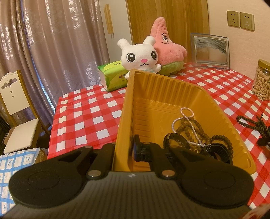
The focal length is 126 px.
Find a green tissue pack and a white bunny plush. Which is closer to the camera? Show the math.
Green tissue pack: at (112, 74), depth ≈ 42.2 cm
White bunny plush: at (140, 53), depth ≈ 36.4 cm
Comparison: 36.4 < 42.2
Closer: white bunny plush
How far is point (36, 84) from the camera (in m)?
1.088
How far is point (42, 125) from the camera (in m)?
1.062
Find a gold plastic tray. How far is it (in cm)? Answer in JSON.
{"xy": [168, 87], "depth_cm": 29.5}
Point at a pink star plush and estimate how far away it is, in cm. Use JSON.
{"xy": [166, 44], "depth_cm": 43.6}
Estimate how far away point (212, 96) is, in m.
0.353
